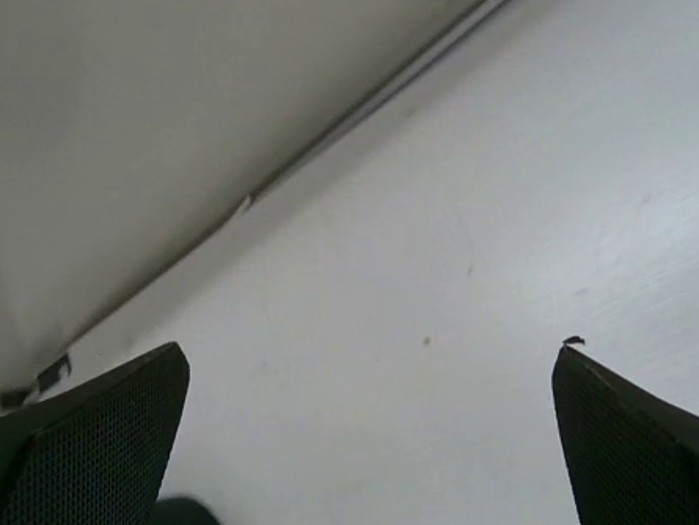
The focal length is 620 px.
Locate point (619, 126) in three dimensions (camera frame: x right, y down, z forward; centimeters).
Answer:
(19.7, -9.9, 43.8)

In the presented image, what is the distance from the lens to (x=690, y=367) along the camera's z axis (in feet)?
1.300

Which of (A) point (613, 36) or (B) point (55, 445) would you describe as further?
(A) point (613, 36)

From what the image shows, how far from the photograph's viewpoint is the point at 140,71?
472 mm

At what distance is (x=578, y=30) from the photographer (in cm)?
46.3

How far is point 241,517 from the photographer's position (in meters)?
0.678

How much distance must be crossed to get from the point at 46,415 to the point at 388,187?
1.599 ft

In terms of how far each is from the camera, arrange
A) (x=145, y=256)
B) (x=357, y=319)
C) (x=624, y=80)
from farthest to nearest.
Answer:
(x=145, y=256), (x=357, y=319), (x=624, y=80)

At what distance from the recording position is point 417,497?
53.0cm

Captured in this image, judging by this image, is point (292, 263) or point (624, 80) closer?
point (624, 80)

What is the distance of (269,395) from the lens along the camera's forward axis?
65.9 cm

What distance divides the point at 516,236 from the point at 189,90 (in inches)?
11.31

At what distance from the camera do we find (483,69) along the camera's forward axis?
0.514 m

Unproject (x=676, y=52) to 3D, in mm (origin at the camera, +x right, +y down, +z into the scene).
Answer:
(227, -146, 415)

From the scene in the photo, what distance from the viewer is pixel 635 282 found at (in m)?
0.424

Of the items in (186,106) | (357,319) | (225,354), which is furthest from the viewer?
(225,354)

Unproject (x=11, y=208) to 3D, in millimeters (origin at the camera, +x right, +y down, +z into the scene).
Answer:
(-300, -48, 570)

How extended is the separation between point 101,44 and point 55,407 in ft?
1.287

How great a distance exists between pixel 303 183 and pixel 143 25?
0.242 m

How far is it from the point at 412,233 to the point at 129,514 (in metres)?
0.449

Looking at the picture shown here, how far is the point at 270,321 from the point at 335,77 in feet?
0.854

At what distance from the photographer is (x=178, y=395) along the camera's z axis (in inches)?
5.82

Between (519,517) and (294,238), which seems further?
(294,238)
